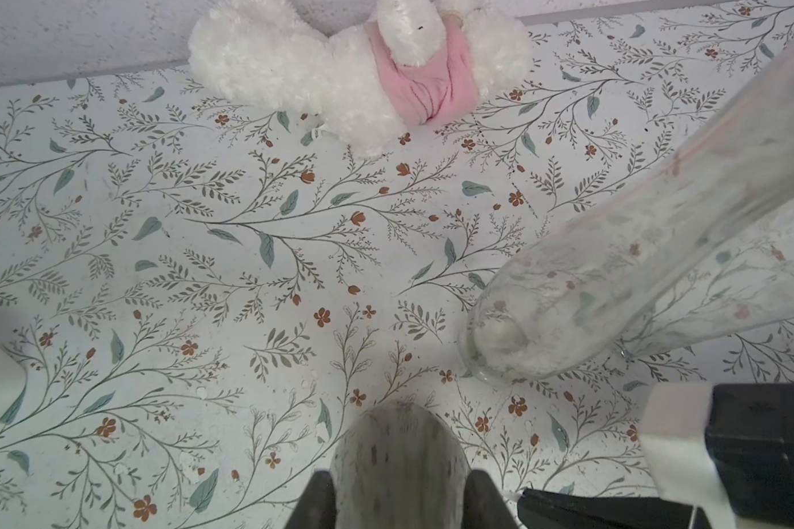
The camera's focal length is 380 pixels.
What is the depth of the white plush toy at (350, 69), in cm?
34.0
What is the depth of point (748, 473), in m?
0.109
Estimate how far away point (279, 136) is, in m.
0.428
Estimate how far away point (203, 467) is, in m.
0.325
